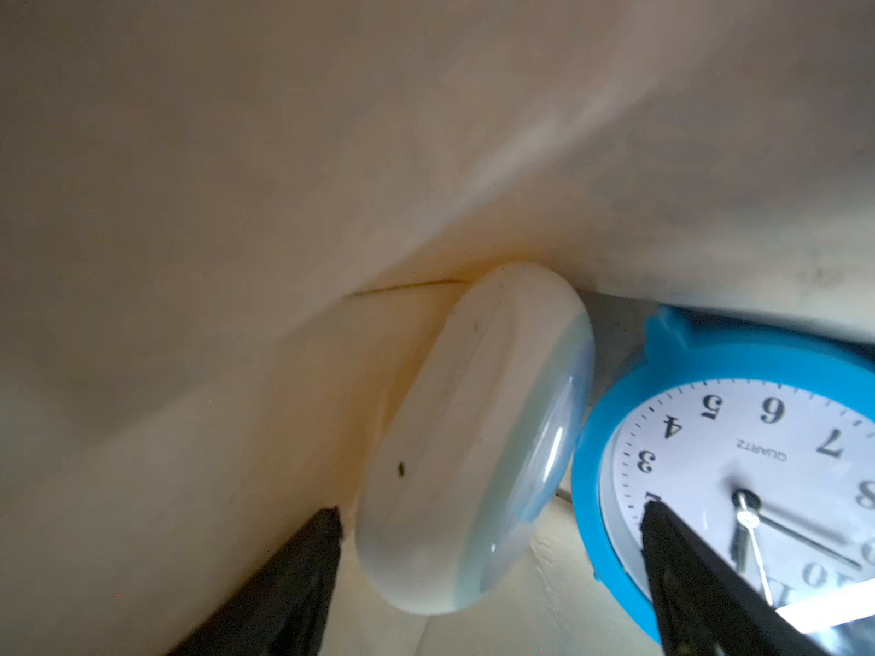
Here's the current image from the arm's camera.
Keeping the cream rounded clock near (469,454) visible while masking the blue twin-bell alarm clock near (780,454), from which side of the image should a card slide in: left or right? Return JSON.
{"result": "right"}

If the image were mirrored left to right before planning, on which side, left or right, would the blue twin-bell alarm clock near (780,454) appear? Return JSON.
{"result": "left"}

